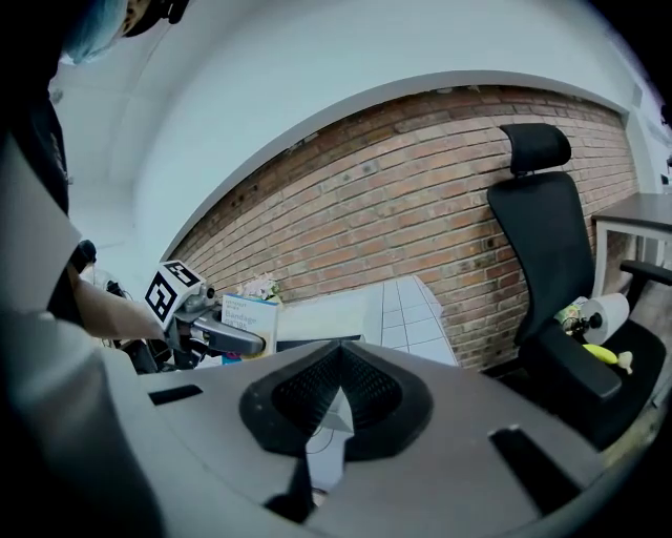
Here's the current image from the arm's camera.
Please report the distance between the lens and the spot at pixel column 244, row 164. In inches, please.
About 22.5 in from the camera.
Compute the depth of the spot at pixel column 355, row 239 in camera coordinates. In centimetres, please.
Maybe 63.8 cm.
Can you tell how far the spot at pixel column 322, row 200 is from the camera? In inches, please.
It's roughly 25.2 in from the lens.
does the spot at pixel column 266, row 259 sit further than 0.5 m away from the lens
yes
